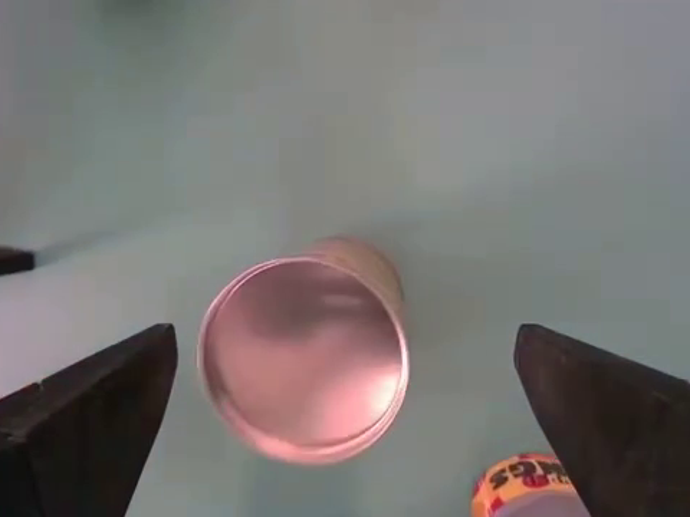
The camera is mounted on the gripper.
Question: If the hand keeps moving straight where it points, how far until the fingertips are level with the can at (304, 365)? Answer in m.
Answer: 0.043

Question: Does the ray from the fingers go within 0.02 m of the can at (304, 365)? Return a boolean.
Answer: False

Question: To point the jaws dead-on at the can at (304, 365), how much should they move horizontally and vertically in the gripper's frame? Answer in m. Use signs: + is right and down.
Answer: (-0.011, 0.033)

